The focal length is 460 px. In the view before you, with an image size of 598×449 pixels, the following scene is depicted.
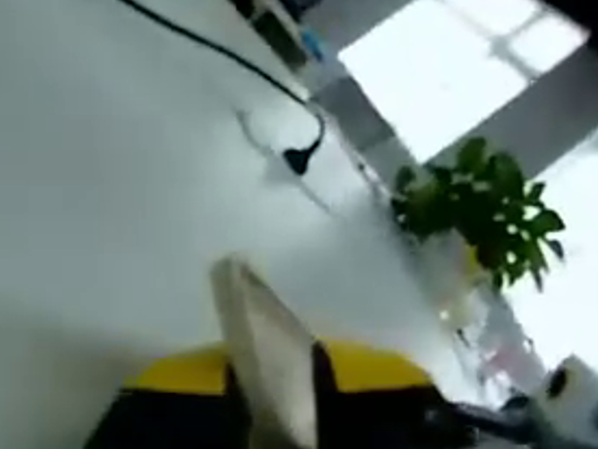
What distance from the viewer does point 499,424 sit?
0.928ft

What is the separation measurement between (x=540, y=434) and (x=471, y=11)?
4.07 metres

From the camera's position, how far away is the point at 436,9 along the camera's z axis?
3.75 m

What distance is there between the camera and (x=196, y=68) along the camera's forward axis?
39.0 centimetres

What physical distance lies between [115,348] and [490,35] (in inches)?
153.33

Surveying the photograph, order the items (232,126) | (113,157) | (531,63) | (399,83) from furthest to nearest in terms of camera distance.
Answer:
(399,83), (531,63), (232,126), (113,157)

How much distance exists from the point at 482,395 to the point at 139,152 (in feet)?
2.67

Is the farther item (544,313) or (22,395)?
(544,313)

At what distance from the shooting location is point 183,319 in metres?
0.18

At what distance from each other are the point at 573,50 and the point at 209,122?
11.193 feet

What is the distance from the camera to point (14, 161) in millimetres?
135

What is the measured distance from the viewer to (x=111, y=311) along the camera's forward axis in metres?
0.14

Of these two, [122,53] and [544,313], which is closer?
[122,53]

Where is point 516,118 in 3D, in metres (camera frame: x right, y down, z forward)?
(1.530, -0.686, 2.841)

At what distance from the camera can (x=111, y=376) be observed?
12.8 centimetres

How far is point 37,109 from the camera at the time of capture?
159mm

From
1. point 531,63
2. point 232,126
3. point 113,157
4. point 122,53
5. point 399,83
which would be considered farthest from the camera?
point 399,83

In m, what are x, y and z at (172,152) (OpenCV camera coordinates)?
(-0.075, -0.041, 0.257)

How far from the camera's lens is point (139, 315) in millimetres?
157

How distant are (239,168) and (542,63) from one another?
3371 millimetres

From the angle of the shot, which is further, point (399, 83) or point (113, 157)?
point (399, 83)

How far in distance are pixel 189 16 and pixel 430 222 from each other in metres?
0.76

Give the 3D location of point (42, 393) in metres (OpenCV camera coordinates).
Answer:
(-0.067, 0.049, 0.102)
